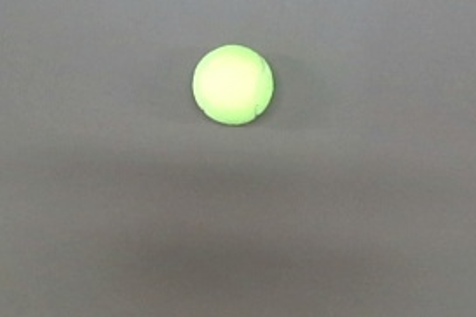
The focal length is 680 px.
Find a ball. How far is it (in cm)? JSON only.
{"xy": [232, 82], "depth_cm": 54.1}
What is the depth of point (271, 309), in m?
0.62
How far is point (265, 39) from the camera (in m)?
0.58
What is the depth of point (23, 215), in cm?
61.1
